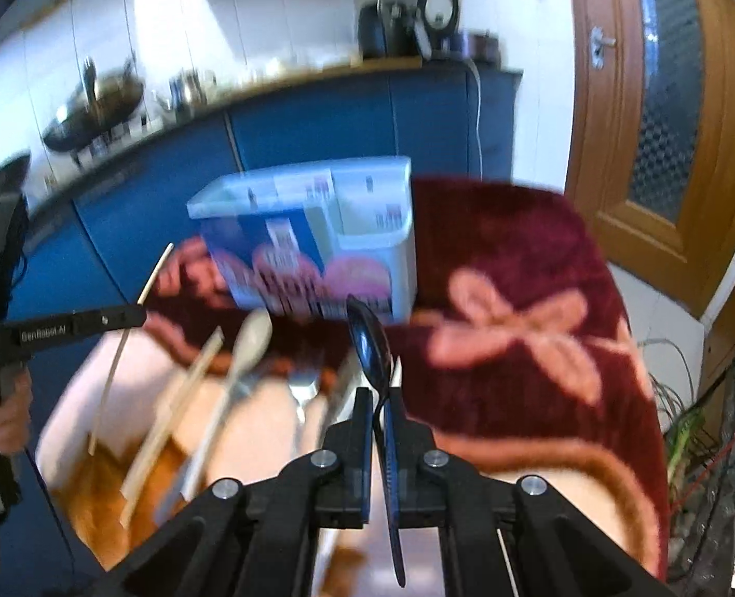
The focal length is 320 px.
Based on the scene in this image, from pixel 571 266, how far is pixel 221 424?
13.94 inches

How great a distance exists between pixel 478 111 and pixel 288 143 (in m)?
0.79

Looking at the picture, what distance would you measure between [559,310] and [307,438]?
0.24 metres

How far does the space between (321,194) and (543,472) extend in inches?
10.60

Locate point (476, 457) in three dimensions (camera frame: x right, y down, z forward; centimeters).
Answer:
(6.6, 9.6, 16.7)

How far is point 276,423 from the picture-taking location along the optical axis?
0.20 metres

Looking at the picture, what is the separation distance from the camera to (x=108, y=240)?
0.51 metres

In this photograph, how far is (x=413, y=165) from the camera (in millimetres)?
982

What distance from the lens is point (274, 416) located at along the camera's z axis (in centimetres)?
20.7

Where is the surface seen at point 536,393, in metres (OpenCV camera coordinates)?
(0.117, 0.064, 0.190)

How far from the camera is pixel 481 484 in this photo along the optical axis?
0.212ft

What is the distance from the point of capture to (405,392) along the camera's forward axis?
21.0 centimetres

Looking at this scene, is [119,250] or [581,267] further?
[119,250]

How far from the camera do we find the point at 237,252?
248 millimetres

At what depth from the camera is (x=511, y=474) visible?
15.4 centimetres

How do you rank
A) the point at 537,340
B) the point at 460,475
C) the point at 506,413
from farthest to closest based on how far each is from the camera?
the point at 537,340
the point at 506,413
the point at 460,475

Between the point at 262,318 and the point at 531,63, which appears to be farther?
the point at 531,63

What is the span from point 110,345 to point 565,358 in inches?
18.73

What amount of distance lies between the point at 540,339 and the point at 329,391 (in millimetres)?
166

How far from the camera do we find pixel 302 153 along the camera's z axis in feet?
2.39

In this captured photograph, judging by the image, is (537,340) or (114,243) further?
(114,243)

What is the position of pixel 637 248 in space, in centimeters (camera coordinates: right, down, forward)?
(116.3, -23.7, 99.7)

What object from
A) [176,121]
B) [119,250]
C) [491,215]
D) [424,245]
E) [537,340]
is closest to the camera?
[537,340]
